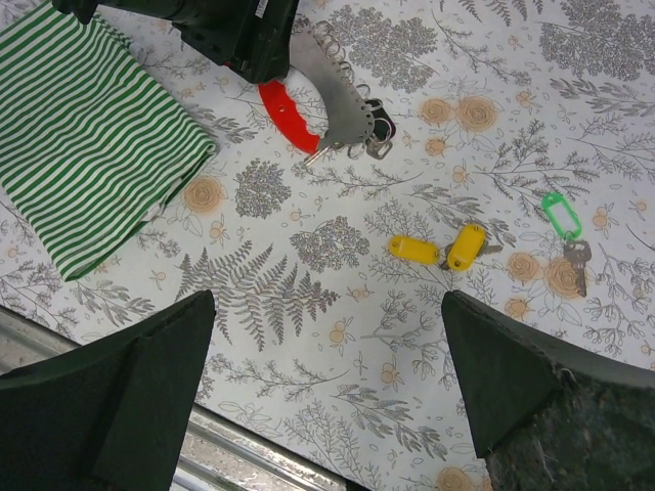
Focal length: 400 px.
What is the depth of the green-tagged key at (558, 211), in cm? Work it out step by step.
Actual span ≈ 4.9 cm
Edge pixels: (548, 193), (575, 238)
Span in pixels = √((575 - 548)² + (238 - 193)²) = 52 px
Distance = focal length × actual span / span in pixels = 400 × 4.9 / 52 = 37.7 cm
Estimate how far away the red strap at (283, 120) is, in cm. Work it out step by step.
Actual span ≈ 2.6 cm
Edge pixels: (276, 126), (297, 111)
Span in pixels = √((297 - 276)² + (126 - 111)²) = 26 px
Distance = focal length × actual span / span in pixels = 400 × 2.6 / 26 = 40.0 cm
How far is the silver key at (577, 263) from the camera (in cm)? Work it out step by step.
Actual span ≈ 4.4 cm
Edge pixels: (577, 240), (577, 287)
Span in pixels = 287 - 240 = 47 px
Distance = focal length × actual span / span in pixels = 400 × 4.4 / 47 = 37.4 cm
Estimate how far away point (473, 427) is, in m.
0.122
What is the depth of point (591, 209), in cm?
37.9
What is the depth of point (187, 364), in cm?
12.2
